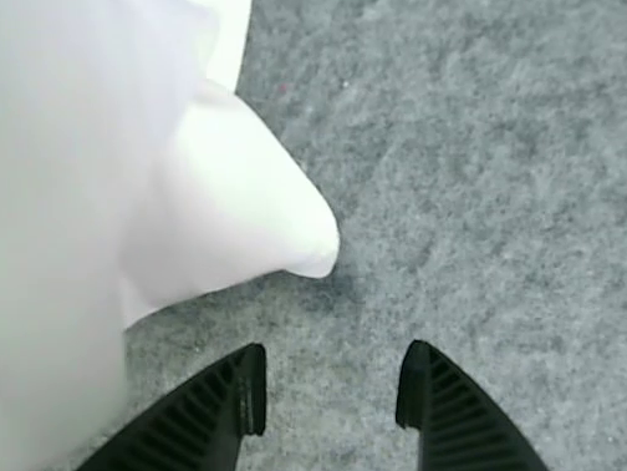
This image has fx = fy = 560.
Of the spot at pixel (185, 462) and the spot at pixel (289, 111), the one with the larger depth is the spot at pixel (289, 111).
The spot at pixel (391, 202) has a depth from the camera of 5.7 inches.
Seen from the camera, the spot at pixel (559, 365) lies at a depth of 5.9 inches.
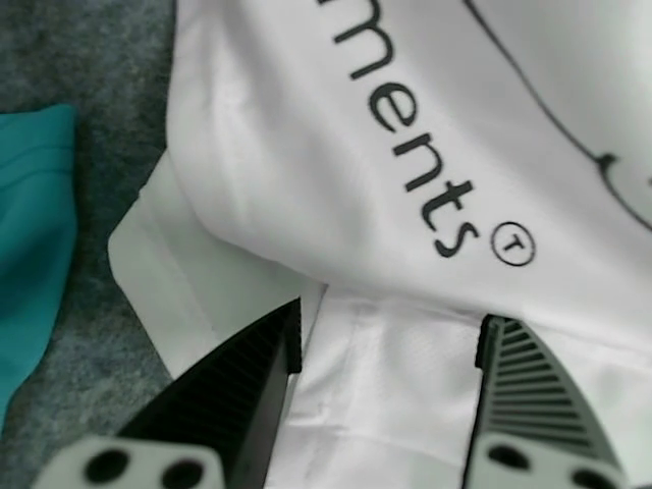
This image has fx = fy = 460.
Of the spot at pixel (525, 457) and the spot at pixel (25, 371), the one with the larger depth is the spot at pixel (25, 371).
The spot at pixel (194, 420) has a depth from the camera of 3.9 inches.
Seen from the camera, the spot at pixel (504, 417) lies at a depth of 3.8 inches.
